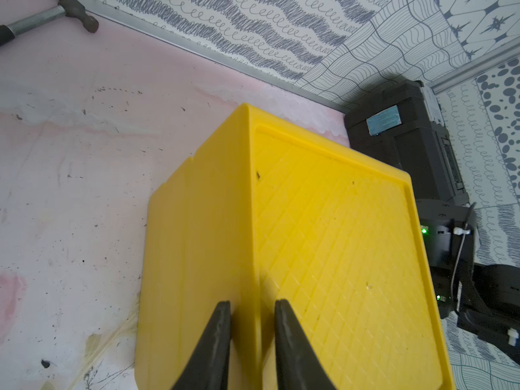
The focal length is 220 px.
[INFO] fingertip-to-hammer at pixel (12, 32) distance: 36.2 cm
